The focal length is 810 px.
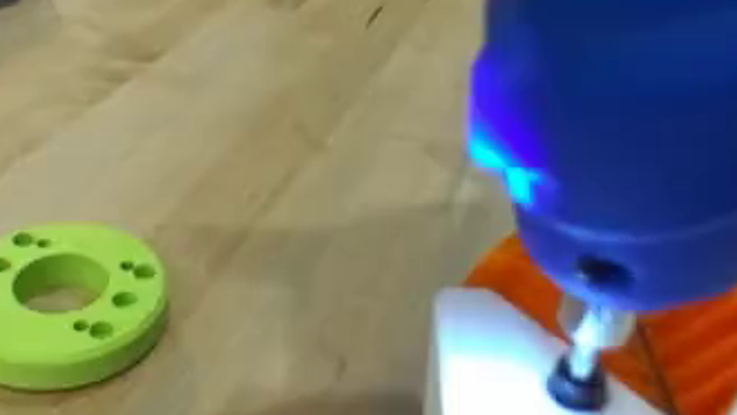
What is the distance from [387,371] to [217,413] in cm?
7.7

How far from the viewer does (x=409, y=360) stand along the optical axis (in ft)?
1.226

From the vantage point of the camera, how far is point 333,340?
1.239ft

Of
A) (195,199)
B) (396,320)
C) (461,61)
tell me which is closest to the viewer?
(396,320)

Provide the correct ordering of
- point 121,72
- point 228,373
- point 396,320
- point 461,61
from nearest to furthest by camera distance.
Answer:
1. point 228,373
2. point 396,320
3. point 121,72
4. point 461,61

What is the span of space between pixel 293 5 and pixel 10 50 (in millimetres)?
223

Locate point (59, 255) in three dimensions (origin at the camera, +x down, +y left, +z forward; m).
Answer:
(0.021, 0.138, 0.369)

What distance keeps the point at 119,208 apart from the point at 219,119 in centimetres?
10.7

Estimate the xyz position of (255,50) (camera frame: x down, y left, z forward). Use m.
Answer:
(-0.116, 0.082, 0.597)

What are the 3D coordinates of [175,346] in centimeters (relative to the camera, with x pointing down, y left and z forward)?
(6.1, 8.4, 36.1)

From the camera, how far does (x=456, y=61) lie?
24.74 inches

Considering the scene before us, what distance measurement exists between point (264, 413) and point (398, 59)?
1.142 ft

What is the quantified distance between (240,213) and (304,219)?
0.115 feet

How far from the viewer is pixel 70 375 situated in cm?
32.9

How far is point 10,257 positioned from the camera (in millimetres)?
362

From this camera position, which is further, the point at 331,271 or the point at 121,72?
the point at 121,72

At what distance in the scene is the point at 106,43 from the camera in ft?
1.870

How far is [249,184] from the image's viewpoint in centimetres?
46.5

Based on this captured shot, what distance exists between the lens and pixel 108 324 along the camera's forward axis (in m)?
0.341

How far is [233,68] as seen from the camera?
0.570 meters

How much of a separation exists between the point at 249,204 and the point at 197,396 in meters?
0.134

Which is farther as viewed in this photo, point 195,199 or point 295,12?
point 295,12
